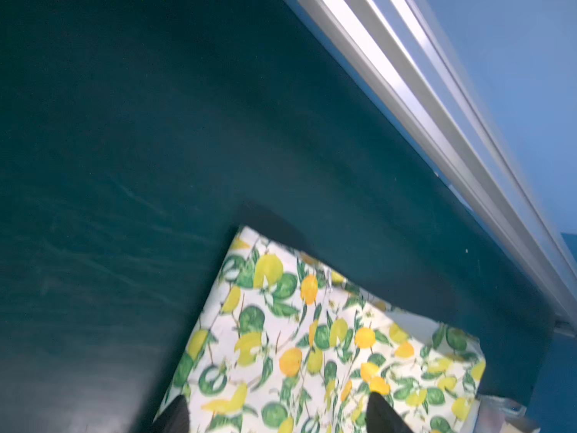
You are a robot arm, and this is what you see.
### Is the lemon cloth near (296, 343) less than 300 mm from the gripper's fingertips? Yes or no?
yes

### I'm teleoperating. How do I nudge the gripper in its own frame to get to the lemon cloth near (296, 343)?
14 mm right, 75 mm down, 89 mm forward

